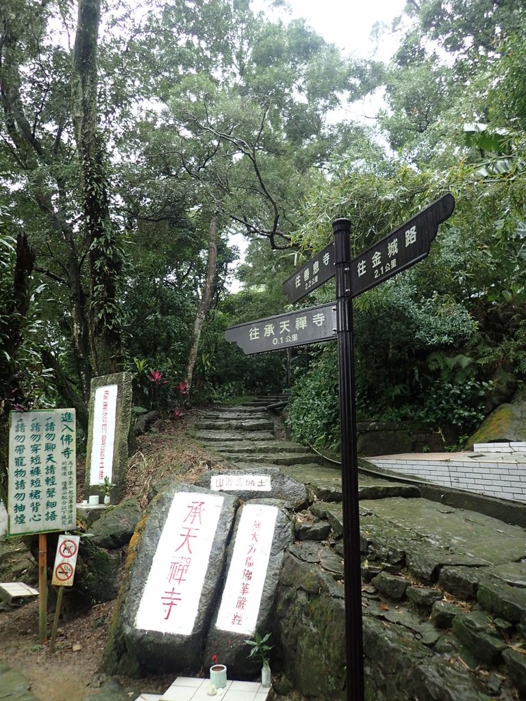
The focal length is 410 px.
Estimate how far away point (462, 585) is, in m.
2.75
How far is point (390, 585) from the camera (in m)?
3.01
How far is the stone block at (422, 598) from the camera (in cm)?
277.8
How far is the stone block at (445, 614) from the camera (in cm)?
259.2
